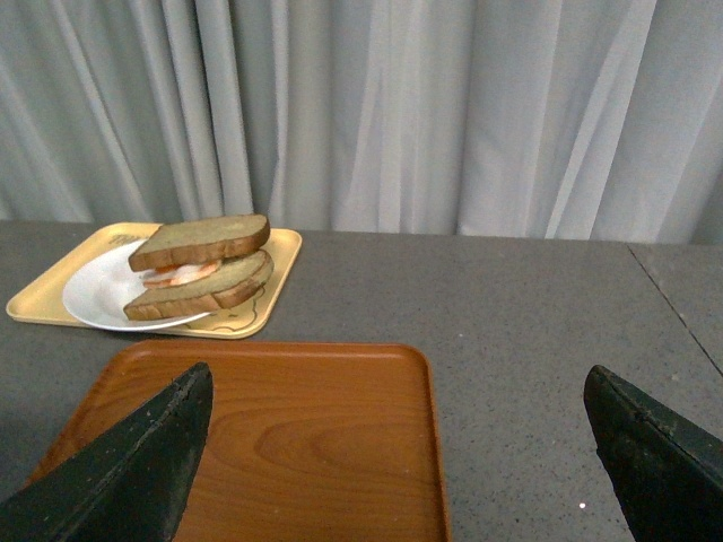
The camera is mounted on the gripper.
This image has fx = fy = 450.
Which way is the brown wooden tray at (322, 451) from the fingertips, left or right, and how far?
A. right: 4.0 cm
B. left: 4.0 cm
B. left: 4.0 cm
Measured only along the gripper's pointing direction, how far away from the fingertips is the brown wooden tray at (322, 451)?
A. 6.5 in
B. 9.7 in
A. 6.5 in
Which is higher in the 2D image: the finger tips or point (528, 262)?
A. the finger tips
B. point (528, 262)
B. point (528, 262)
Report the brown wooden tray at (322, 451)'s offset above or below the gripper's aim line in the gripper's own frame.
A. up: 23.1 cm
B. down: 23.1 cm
B. down: 23.1 cm
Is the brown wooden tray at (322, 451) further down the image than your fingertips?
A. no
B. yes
B. yes
